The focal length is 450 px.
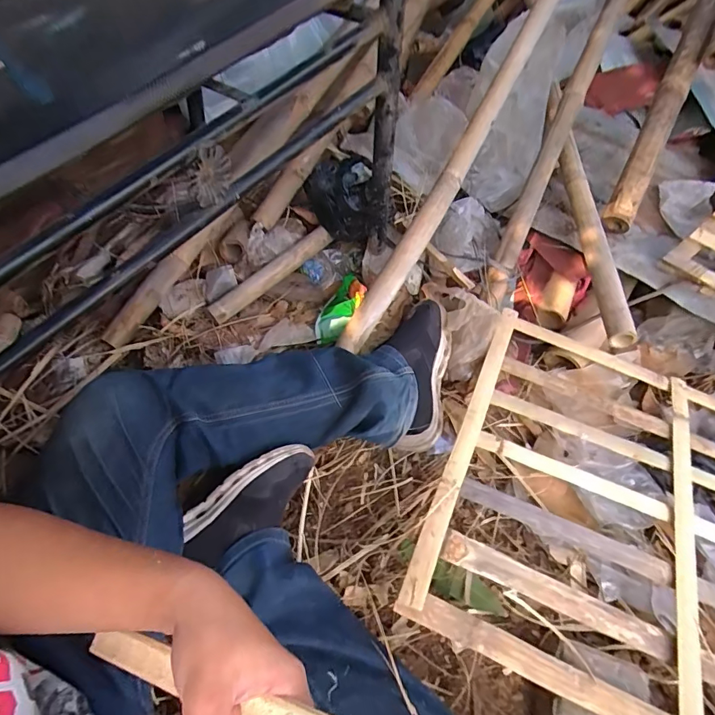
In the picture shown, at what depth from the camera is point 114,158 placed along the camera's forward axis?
32.80 inches

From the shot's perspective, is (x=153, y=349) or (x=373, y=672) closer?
(x=373, y=672)

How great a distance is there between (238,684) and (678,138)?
137.5 cm

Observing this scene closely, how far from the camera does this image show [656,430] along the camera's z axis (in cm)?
70.6

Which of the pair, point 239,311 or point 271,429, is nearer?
point 271,429

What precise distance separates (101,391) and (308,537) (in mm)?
342

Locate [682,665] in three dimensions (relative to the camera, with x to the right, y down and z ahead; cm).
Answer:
(35.8, 34.0, 49.6)

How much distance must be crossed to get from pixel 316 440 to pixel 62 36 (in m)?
0.542

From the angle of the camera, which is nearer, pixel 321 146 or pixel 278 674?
pixel 278 674

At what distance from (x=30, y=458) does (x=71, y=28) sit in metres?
0.596

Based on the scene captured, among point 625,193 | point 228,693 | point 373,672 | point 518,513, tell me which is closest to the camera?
point 228,693

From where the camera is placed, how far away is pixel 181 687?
10.61 inches

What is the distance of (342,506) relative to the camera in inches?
26.60

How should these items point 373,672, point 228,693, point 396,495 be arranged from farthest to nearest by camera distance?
1. point 396,495
2. point 373,672
3. point 228,693

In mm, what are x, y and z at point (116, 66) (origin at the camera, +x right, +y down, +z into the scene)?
(-256, -310, 478)

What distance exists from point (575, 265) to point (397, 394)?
0.490 meters

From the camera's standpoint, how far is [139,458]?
52.9 cm

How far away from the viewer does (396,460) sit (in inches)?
28.03

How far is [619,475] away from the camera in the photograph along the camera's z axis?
0.686 metres

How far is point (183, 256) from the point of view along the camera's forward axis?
2.634 feet

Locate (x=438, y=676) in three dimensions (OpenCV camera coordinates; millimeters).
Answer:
(96, 379, 533)

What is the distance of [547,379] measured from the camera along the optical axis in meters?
0.739

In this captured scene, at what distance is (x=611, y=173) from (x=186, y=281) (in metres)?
0.992
